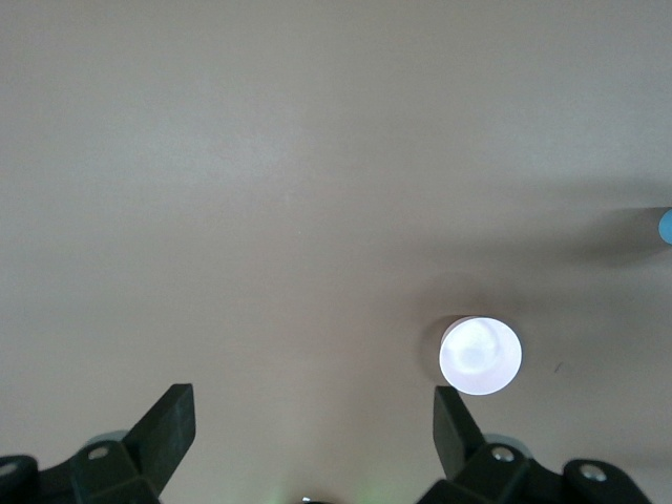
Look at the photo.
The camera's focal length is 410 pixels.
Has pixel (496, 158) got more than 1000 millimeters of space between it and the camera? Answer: No.
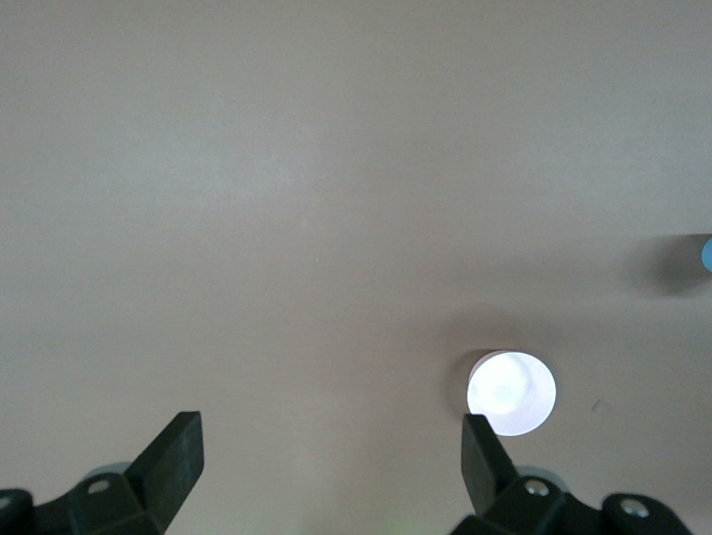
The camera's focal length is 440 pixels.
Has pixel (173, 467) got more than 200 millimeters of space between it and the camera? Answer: No.
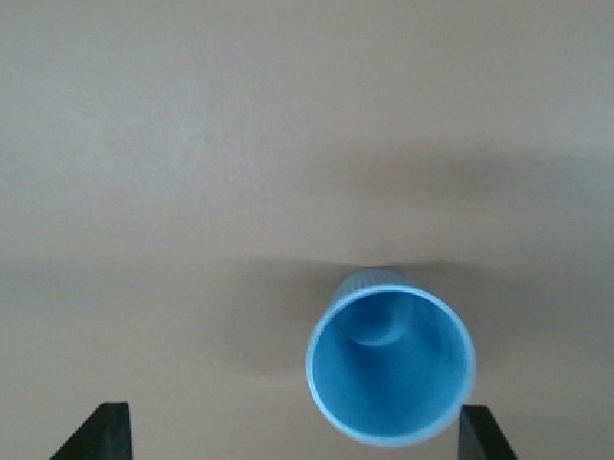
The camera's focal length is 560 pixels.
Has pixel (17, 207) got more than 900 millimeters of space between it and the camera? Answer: No.
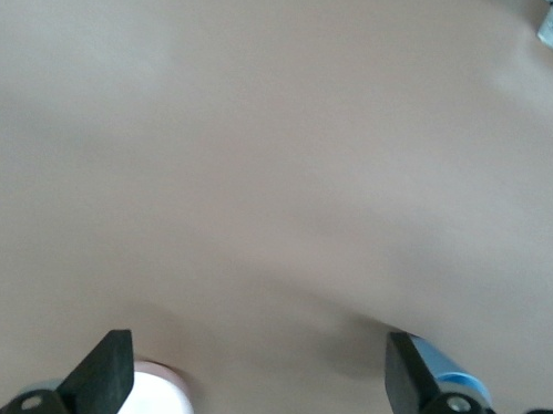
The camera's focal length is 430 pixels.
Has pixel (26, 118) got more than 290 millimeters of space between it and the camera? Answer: Yes.
